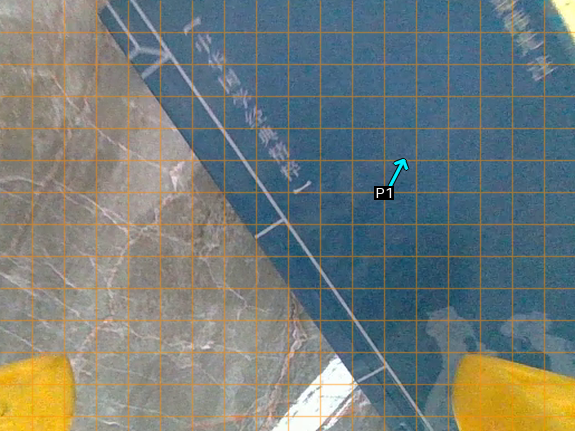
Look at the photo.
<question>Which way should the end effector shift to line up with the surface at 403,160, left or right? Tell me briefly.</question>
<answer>The surface at 403,160 is positioned to the gripper's right.</answer>
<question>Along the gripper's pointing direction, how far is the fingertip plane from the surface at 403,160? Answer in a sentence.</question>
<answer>Along where the gripper points, the separation between its tips and the surface at 403,160 is 3.2 centimeters.</answer>
